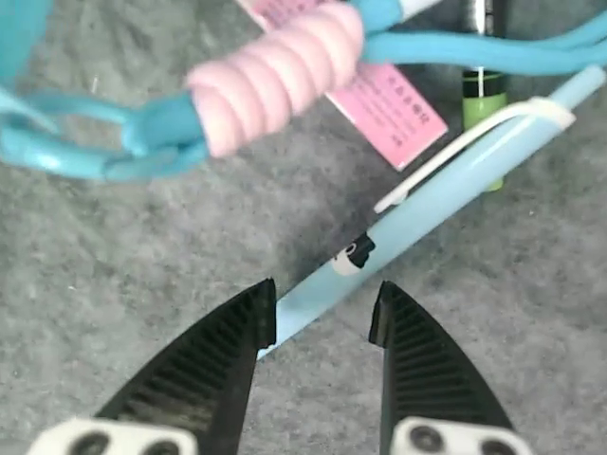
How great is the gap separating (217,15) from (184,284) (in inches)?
3.14

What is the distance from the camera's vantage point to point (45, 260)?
13.7cm

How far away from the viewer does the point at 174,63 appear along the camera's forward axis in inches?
4.58

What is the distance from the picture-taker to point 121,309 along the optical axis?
141mm

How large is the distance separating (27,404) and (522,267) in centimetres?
17.9

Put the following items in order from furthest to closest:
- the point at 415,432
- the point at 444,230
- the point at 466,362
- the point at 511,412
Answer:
the point at 511,412 → the point at 444,230 → the point at 466,362 → the point at 415,432

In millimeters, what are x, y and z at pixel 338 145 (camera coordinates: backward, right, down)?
(-122, 7, -23)

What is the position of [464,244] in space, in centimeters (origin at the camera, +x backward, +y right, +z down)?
(-13.0, 4.6, 0.5)

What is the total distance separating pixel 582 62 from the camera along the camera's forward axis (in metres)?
0.11

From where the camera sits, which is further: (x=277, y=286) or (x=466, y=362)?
(x=277, y=286)

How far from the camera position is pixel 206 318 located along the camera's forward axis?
0.11 m

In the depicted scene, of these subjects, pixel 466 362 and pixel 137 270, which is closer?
pixel 466 362

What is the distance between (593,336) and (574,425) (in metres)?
0.04

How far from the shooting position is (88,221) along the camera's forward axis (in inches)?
5.19

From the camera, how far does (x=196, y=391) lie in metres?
0.09

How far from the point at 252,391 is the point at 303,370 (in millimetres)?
20

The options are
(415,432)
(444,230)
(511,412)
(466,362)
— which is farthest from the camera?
(511,412)

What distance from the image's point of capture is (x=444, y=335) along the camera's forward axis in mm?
106

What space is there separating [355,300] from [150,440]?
7.9 cm

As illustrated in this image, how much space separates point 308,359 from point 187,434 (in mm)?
75

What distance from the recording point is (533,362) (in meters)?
0.14

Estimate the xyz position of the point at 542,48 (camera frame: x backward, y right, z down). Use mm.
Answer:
(-105, 56, -44)

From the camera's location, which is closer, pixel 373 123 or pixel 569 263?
pixel 373 123
